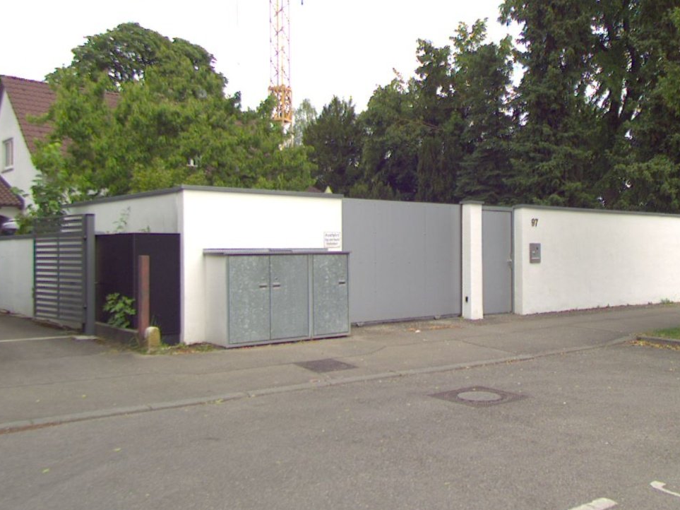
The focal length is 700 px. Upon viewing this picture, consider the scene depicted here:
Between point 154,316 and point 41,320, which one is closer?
point 154,316

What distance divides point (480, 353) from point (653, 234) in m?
9.89

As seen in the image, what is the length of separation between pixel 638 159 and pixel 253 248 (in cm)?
1309

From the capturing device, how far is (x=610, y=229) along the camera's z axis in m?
16.1

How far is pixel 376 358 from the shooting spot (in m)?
9.04

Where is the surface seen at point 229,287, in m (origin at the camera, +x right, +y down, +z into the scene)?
(-1.49, 0.42, 9.65)

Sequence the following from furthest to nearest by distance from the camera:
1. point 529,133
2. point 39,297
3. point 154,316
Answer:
point 529,133, point 39,297, point 154,316

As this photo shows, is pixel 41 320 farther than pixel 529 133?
No

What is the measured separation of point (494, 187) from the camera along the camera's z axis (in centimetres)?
2683

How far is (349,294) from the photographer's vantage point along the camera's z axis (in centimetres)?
1147

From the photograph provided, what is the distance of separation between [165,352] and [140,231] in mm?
1747

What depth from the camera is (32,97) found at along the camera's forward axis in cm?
2880

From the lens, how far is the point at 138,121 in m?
17.7

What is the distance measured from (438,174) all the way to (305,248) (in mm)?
17622

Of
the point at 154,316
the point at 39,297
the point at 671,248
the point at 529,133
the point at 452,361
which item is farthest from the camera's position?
the point at 529,133

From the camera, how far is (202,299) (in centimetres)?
1013

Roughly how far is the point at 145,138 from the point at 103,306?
9.28 metres

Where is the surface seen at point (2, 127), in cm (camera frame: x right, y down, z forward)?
(-1363, -501, 2951)

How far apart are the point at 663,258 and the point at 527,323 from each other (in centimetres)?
703

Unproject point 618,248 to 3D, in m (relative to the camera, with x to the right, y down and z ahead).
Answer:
(6.68, -0.15, 16.32)

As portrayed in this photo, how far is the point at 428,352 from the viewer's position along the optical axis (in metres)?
9.60

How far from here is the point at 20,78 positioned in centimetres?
2939
